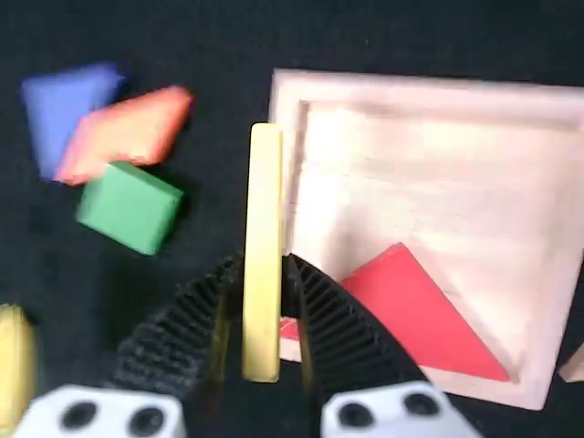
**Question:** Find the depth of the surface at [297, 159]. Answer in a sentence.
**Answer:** The surface at [297, 159] sits 17.3 cm from the camera.

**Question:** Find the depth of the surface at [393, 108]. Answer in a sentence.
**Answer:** The surface at [393, 108] sits 16.1 cm from the camera.

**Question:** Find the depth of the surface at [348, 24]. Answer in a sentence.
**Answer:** The surface at [348, 24] sits 16.3 cm from the camera.

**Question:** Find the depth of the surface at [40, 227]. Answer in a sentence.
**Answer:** The surface at [40, 227] sits 21.5 cm from the camera.

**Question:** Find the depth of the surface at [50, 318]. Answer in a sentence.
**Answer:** The surface at [50, 318] sits 22.5 cm from the camera.

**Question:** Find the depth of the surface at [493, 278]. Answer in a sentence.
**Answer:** The surface at [493, 278] sits 16.2 cm from the camera.

